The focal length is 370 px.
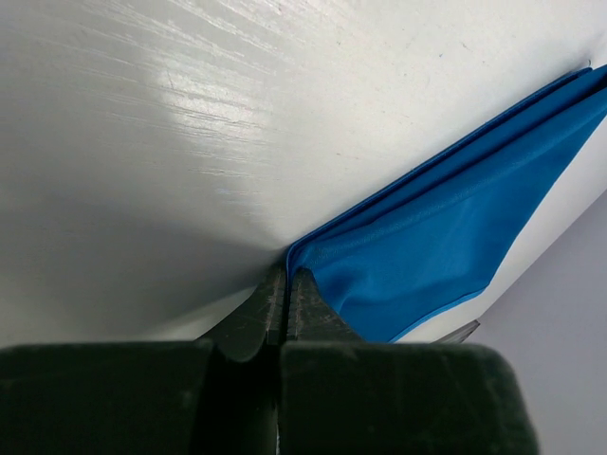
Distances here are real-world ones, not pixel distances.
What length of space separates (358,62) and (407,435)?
0.312 feet

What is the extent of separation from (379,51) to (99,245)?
90mm

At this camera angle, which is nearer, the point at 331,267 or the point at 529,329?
the point at 331,267

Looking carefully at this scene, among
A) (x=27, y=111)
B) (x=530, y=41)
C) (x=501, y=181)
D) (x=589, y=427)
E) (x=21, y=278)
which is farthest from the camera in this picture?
(x=589, y=427)

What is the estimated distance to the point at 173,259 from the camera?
10.9cm

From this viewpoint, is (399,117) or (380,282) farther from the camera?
(380,282)

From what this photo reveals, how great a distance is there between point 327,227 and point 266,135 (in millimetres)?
59

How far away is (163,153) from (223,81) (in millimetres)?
21

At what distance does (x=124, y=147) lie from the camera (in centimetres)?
7.8

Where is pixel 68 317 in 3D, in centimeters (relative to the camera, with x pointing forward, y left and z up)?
(10.0, 6.5, -2.3)

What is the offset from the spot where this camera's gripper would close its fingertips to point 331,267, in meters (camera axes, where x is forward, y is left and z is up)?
(0.009, -0.017, 0.001)

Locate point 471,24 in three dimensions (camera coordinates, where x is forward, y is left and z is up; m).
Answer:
(0.118, -0.053, 0.067)

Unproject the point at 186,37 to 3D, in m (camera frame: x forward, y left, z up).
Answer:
(0.070, 0.023, 0.037)

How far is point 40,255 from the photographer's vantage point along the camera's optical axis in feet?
0.271

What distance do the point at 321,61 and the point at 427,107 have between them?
5.8 centimetres

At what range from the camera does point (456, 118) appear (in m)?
0.154

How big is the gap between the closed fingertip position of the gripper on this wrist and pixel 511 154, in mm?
116

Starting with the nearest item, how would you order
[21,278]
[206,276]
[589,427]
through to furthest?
[21,278] < [206,276] < [589,427]

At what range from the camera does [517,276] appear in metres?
0.663

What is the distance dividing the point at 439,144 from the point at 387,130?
0.042 m

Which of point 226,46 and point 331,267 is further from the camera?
point 331,267

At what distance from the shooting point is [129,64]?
0.067 metres

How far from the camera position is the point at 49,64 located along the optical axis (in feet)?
0.198

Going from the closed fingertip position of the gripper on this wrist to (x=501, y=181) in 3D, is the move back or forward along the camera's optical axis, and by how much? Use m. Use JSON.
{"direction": "forward", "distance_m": 0.047}

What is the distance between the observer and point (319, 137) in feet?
0.366

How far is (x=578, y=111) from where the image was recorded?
173 millimetres

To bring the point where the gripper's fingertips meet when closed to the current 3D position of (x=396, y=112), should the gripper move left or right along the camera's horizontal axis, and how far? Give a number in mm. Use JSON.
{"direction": "right", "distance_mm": 37}
